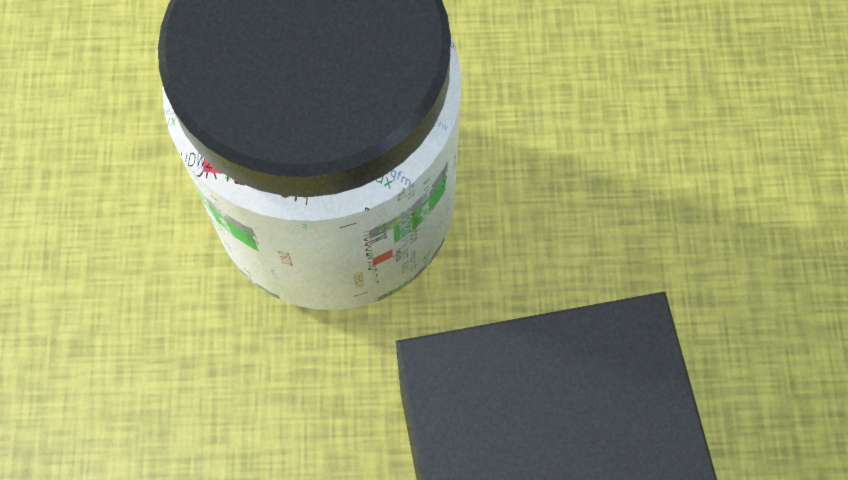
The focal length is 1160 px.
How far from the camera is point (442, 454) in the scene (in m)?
0.255

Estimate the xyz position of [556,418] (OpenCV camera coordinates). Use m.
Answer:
(0.030, 0.040, 0.258)

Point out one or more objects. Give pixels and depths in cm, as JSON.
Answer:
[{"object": "jar", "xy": [317, 137], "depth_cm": 24.1}]

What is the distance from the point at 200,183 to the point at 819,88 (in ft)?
0.637

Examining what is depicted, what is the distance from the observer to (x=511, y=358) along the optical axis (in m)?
0.263

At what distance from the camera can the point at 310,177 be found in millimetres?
241

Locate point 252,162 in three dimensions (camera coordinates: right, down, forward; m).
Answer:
(-0.036, -0.016, 0.240)

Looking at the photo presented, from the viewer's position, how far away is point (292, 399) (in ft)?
1.042

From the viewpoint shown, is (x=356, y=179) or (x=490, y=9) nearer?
(x=356, y=179)

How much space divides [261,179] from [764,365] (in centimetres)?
15.7

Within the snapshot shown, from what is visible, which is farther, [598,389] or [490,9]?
[490,9]

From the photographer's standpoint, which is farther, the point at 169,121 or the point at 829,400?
the point at 829,400

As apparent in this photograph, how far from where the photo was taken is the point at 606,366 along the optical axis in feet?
0.861

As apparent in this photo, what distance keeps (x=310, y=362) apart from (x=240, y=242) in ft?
0.162

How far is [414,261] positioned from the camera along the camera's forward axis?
309mm

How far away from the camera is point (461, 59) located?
354 mm

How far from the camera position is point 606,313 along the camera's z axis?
0.267m

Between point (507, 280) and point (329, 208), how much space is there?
88 millimetres
